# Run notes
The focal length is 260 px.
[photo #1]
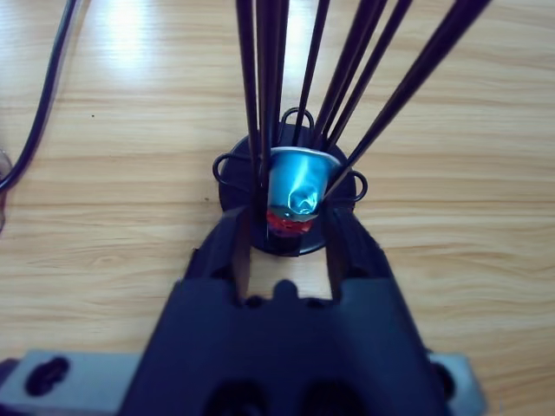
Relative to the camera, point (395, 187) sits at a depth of 223 mm.
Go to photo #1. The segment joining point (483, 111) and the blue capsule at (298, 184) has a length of 250 mm.
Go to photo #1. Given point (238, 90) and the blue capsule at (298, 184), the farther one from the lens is point (238, 90).
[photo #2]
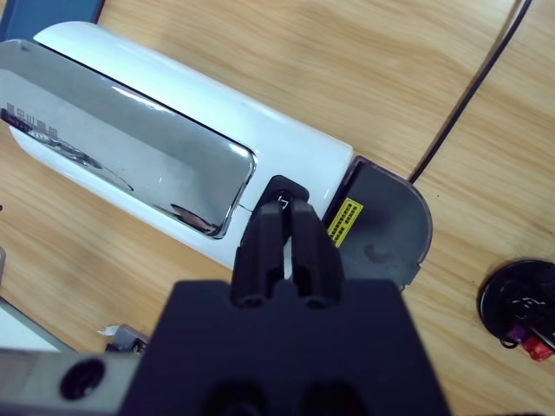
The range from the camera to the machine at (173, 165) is 130 mm.
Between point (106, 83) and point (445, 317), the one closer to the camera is point (106, 83).
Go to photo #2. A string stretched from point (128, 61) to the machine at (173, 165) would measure 65 mm.
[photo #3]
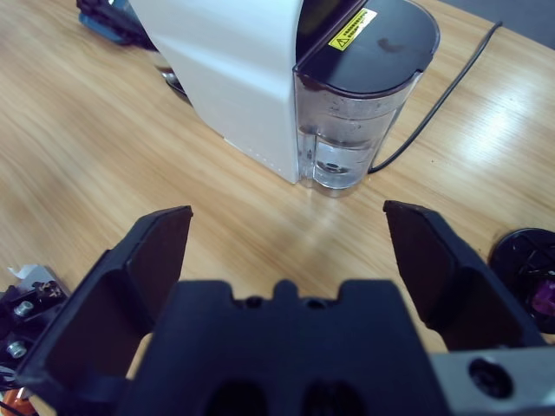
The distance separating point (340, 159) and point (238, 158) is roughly 160 mm.
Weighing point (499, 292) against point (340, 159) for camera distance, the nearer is point (499, 292).
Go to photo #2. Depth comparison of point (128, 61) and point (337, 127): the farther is point (337, 127).
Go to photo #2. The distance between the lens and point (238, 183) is 129 mm.
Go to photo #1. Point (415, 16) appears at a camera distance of 261 mm.
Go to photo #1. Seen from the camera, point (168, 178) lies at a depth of 206 mm.
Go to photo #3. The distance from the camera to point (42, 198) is 354 mm.
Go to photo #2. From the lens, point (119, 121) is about 131 mm away.
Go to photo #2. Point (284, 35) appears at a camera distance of 313 mm.
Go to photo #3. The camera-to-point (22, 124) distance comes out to 404 mm.
